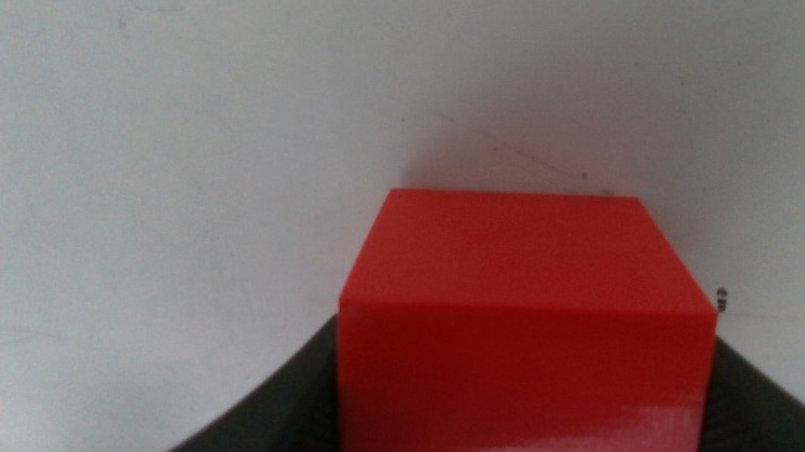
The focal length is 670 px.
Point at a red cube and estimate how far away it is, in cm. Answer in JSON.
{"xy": [526, 313], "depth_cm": 9.3}
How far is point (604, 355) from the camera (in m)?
0.094
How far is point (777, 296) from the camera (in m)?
0.145
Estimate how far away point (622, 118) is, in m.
0.136
